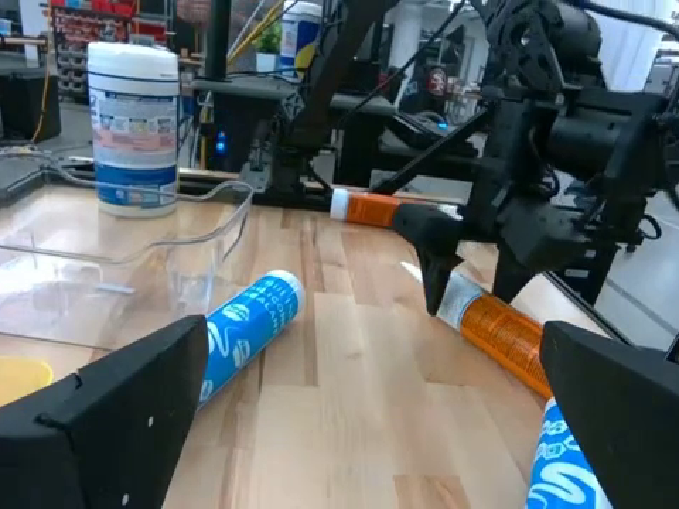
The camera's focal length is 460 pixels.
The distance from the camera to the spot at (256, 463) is 27.6 centimeters.
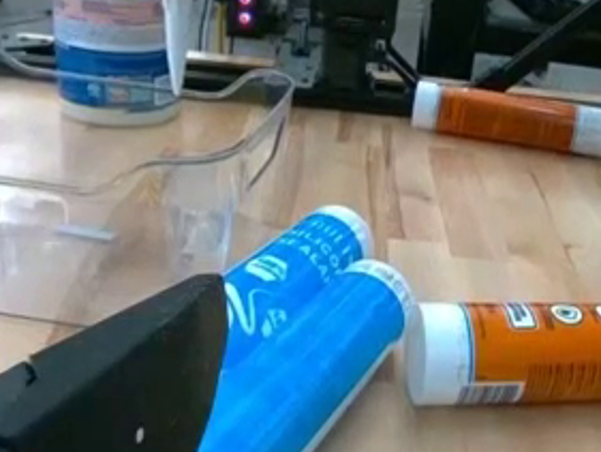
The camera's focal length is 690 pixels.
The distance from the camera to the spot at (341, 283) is 34.4 centimeters.
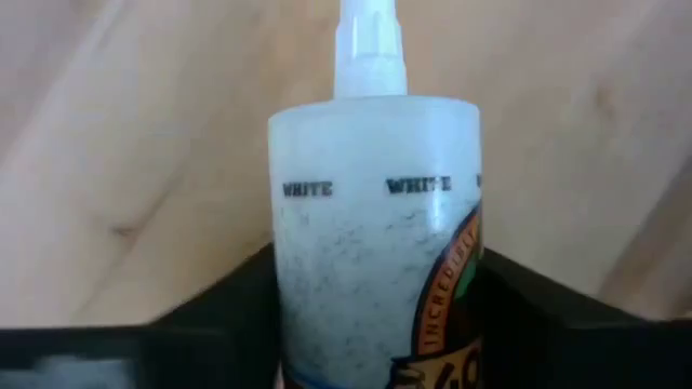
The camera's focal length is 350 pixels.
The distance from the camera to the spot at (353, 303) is 6.7 centimeters.
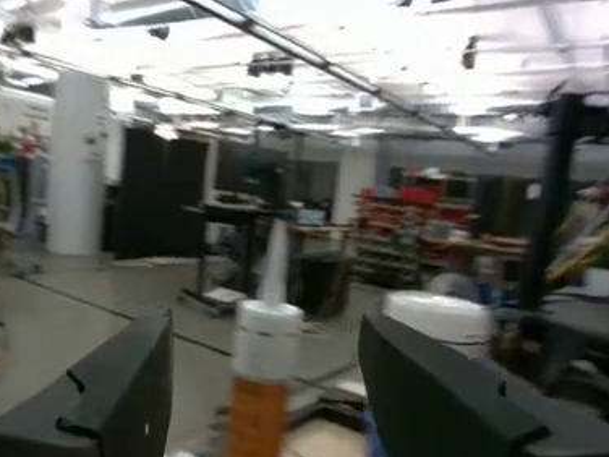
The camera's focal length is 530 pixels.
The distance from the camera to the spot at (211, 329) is 398.7 centimeters.
